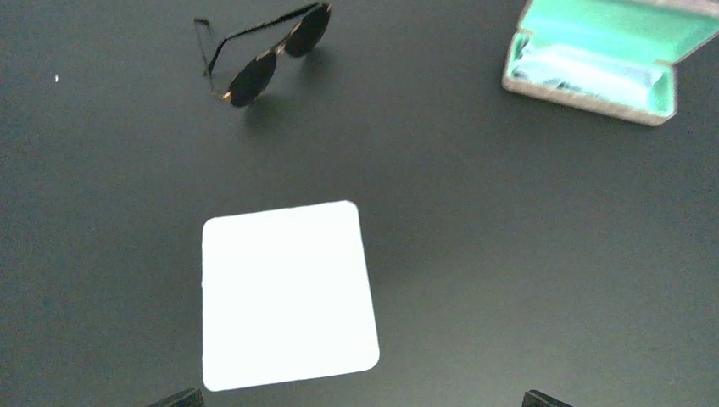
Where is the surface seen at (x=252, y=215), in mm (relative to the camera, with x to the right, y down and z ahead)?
(-97, 8, 324)

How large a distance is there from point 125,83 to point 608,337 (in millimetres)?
505

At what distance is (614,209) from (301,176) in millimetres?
284

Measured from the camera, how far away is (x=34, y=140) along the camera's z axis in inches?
13.97

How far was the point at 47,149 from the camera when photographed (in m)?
0.351

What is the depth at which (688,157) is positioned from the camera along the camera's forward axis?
348 millimetres

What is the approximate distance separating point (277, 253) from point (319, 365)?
9.5cm

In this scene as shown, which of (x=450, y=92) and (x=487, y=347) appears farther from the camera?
(x=450, y=92)

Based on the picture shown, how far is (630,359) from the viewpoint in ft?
0.926

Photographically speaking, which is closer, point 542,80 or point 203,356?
point 203,356

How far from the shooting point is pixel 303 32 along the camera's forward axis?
13.92 inches

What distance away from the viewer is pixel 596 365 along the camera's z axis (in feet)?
0.920

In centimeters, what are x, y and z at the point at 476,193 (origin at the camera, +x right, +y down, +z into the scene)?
(10.2, -1.1, 33.3)

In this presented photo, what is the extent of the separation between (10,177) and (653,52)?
0.623 meters

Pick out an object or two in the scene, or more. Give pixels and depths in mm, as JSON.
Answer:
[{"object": "counter", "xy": [526, 254], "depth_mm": 313}, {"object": "pale cloth", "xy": [287, 294], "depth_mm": 299}]

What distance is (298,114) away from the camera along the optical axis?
1.198 ft

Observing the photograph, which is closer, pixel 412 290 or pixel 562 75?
pixel 412 290

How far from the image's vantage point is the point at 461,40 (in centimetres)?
40.1
